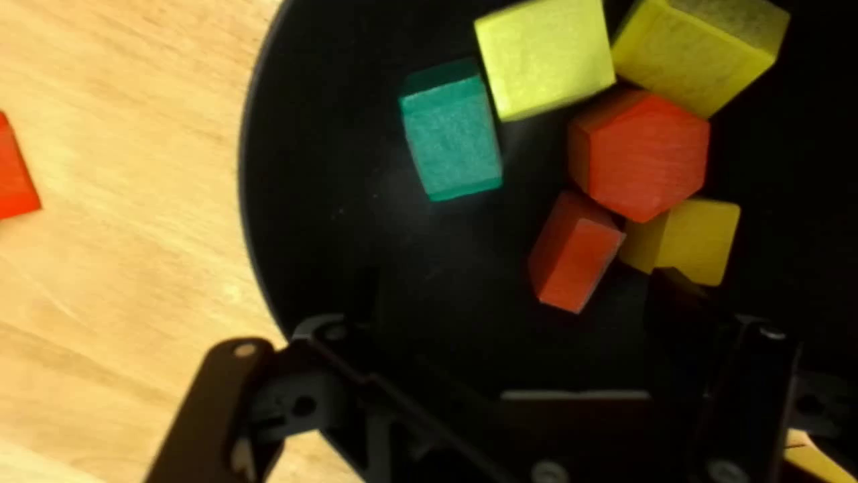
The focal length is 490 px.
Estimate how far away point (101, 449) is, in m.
0.254
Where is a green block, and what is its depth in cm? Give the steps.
Pixel: (455, 141)
Endpoints: (406, 141), (492, 120)
Size in pixels = √((492 − 406)² + (141 − 120)²) = 89 px
True size ≈ 2.6 cm
Depth = focal length × true size ÷ size in pixels = 490 × 2.6 ÷ 89 = 14.3 cm
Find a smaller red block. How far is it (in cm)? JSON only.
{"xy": [579, 261], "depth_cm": 16.5}
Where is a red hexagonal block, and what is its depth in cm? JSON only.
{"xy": [646, 158], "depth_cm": 14.5}
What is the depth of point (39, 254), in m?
0.211
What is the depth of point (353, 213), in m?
0.170
